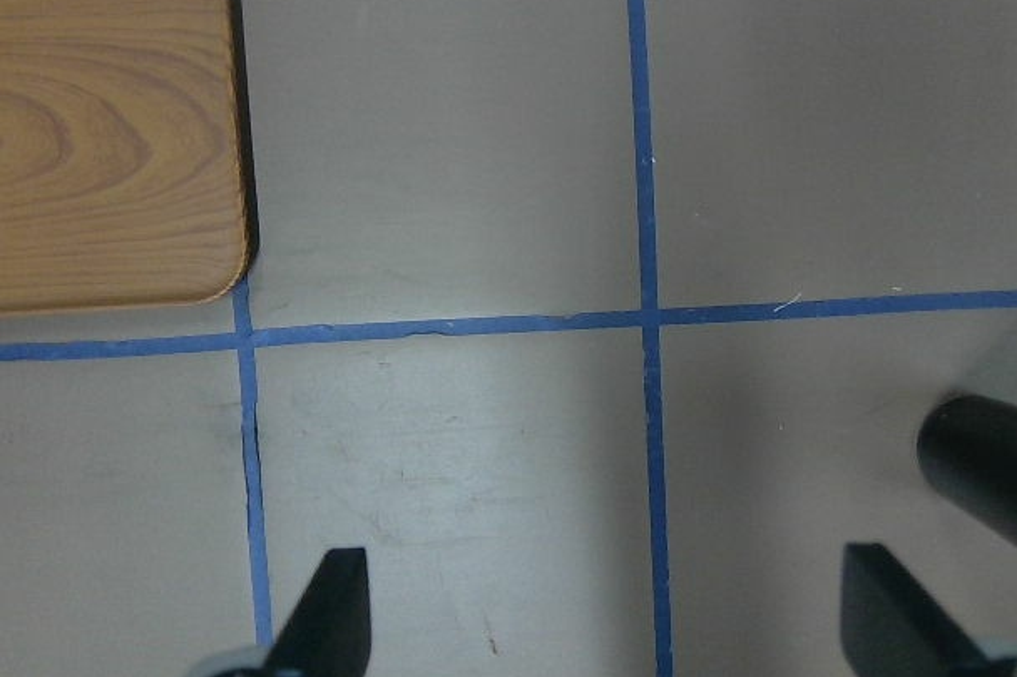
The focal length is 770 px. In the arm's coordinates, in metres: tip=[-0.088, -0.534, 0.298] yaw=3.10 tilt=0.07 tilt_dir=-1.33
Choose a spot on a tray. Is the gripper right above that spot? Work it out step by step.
Tray: pixel (101, 116)
Where the gripper would land: (571, 362)
Error right in the image ≈ -0.274 m
Error up in the image ≈ 0.146 m
Image right, in the arm's axes = (cos(yaw), sin(yaw)) = (cos(3.10), sin(3.10)) = (-0.999, 0.042)
Image up, in the arm's axes = (-sin(yaw), cos(yaw)) = (-0.042, -0.999)
Move = error right * image right + error up * image up = -0.274 * (-0.999, 0.042) + 0.146 * (-0.042, -0.999) = (0.268, -0.157) m
New position = tip + move = (-0.088, -0.534) + (0.268, -0.157) = (0.180, -0.691) m
Distance to move = sqrt(0.268^2 + (-0.157)^2) = 0.311 m
Lined up (within 0.02 m)? 0.311 >= 0.02, so no
